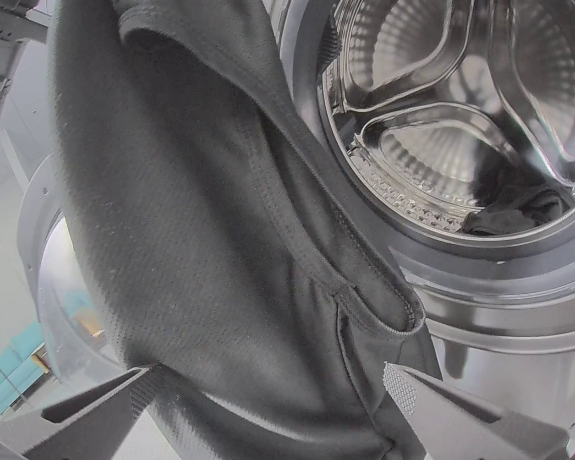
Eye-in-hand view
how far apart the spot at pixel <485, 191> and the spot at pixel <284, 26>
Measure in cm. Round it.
Roughly 48cm
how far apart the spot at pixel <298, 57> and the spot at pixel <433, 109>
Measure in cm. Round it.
Roughly 30cm
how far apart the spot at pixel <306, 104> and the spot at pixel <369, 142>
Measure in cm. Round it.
Roughly 31cm
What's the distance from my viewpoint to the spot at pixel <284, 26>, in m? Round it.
Roughly 0.17m
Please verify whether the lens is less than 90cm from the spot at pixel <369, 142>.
Yes
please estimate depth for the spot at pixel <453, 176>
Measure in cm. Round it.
Roughly 45cm
